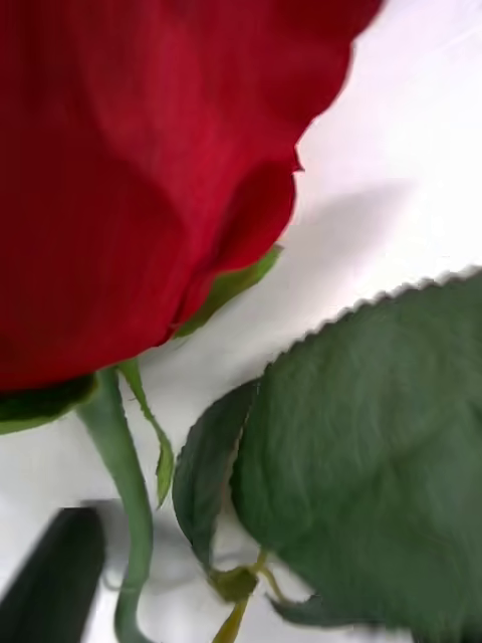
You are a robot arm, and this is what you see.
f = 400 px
What distance separates the point at (369, 165) from the camera? A rough figure will do. -> 3 inches
Can you tell how far the point at (424, 24) is from the camera? A rough figure will do. -> 3 inches
What is the true 3D distance from the point at (424, 24) to the point at (294, 249)? A rough figure will do. -> 2 inches
